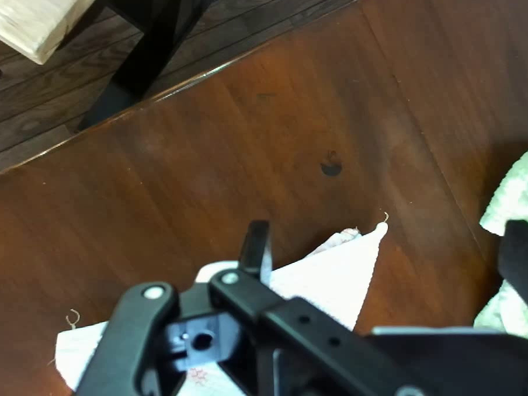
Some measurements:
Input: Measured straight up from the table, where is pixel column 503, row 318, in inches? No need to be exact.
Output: 1
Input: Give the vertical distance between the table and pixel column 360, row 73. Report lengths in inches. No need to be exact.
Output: 0
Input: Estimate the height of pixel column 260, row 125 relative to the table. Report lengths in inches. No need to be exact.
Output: 0
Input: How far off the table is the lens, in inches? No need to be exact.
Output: 14
